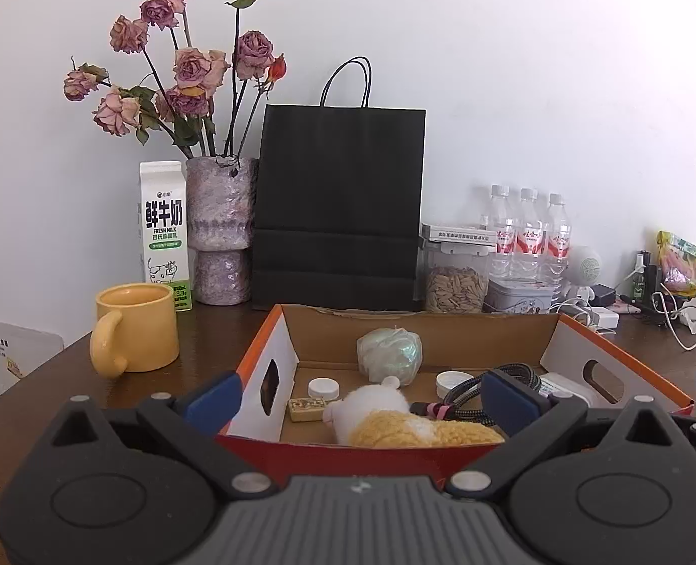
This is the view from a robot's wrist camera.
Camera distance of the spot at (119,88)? The depth of the spot at (119,88) is 16.3 inches.
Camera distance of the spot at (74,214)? The depth of the spot at (74,214) is 26.5 inches.
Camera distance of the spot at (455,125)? The depth of the spot at (455,125) is 25.1 inches.
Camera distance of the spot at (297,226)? The depth of the spot at (297,226) is 22.5 inches.
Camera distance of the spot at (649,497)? The depth of the spot at (649,497) is 1.6 inches.
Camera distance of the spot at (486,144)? The depth of the spot at (486,144) is 25.4 inches.
